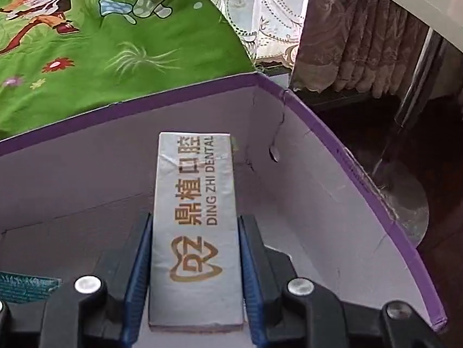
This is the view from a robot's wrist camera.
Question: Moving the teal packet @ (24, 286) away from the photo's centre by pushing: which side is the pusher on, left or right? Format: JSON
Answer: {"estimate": "right"}

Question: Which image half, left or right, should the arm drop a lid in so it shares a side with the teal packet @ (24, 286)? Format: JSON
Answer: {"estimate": "left"}

